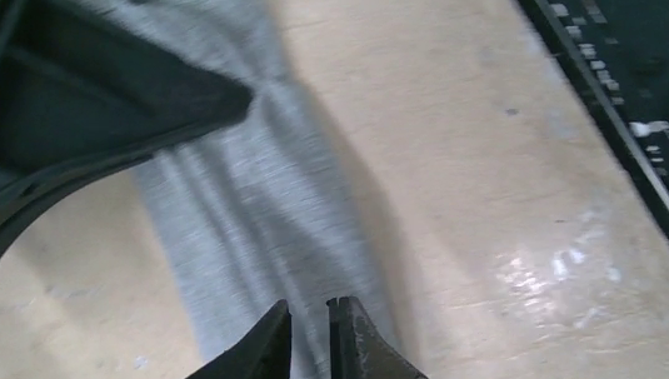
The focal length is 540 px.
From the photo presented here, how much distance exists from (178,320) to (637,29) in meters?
0.22

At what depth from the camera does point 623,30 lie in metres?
0.19

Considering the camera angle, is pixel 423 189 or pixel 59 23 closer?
pixel 59 23

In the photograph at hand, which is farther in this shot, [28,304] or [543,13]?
[28,304]

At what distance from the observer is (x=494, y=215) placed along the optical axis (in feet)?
0.69

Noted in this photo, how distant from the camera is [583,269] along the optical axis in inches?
8.09

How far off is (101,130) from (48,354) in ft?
0.47

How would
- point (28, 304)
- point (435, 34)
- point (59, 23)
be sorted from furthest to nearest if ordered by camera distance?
point (28, 304), point (435, 34), point (59, 23)

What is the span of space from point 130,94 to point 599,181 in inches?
6.86

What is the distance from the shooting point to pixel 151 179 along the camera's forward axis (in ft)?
0.75

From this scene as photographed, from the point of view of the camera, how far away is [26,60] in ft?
0.57

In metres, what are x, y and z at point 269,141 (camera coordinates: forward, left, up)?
(0.213, 0.025, 0.018)

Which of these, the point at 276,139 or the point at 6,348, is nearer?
the point at 276,139

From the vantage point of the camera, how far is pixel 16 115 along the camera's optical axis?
0.18 m

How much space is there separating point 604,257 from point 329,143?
116mm

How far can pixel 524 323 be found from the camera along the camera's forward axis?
213 mm

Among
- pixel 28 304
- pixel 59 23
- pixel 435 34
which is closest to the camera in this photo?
pixel 59 23

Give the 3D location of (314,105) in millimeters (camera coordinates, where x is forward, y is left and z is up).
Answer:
(219, 8, 33)

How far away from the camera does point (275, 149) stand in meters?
0.21

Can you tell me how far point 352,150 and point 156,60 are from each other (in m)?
0.08

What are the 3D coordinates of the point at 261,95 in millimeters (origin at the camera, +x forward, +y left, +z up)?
(215, 28, 36)

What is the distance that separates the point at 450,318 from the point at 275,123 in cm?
10.7

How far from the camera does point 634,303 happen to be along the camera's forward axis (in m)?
0.20
